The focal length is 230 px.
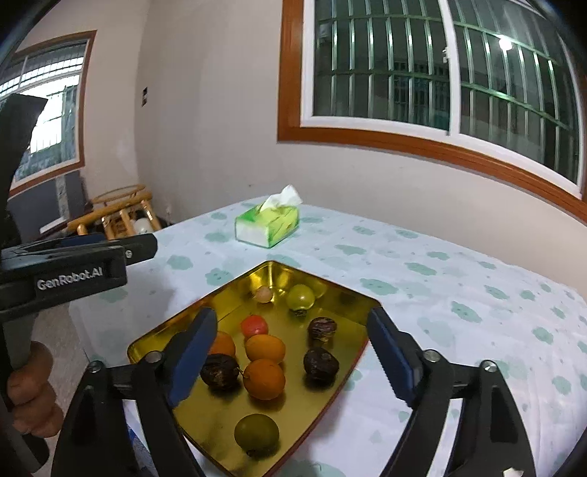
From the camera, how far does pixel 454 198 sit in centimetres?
65.5

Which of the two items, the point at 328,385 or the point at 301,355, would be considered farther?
the point at 301,355

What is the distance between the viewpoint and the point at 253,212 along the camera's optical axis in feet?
1.61

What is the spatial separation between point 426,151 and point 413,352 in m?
0.81

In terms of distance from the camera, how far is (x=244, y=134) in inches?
43.73

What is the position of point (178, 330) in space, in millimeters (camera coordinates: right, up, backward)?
(-127, -101, -213)

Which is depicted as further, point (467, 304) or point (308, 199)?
point (308, 199)

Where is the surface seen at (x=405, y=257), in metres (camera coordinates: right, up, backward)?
(0.243, -0.039, -0.452)

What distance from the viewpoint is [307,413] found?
0.17 metres

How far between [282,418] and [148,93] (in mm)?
2635

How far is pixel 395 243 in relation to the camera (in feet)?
1.68

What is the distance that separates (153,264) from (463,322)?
0.56 m

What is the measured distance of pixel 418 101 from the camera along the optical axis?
2.491 ft

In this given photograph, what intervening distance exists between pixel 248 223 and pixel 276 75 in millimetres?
865

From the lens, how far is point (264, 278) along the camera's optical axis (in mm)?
325

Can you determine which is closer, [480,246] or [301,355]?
[301,355]

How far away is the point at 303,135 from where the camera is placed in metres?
0.92

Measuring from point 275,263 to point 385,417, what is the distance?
0.24 meters

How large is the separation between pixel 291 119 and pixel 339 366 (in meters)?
1.02

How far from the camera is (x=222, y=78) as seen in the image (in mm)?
1062

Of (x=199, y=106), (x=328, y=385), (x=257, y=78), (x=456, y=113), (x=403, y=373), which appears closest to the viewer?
(x=403, y=373)

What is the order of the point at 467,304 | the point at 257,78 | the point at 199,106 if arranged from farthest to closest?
the point at 199,106 > the point at 257,78 > the point at 467,304

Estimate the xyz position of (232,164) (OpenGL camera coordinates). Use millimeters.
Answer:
(-347, 429, -1225)
